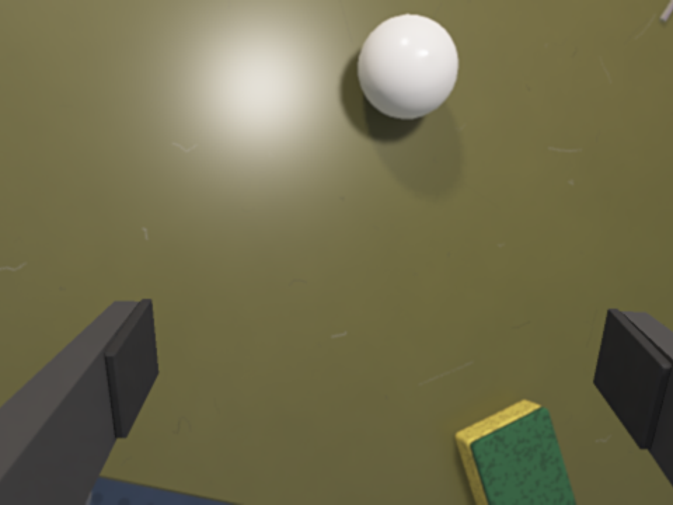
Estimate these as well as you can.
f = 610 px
(1) From where this photo was taken, how far away is the spot at (529, 281)?
Solution: 16.2 inches
(2) From where this photo was taken, how far away is the ball at (407, 66)?
Solution: 12.7 inches
(3) From where this photo was taken, how far away is the spot at (288, 387)?
Solution: 14.1 inches
(4) From where this photo was taken, how far away is the sponge at (515, 459)?
Solution: 14.9 inches
(5) From where this photo was taken, how far away is the spot at (307, 80)?
Solution: 14.2 inches
(6) From where this photo was taken, how far away is the spot at (558, 164)?
Solution: 16.4 inches
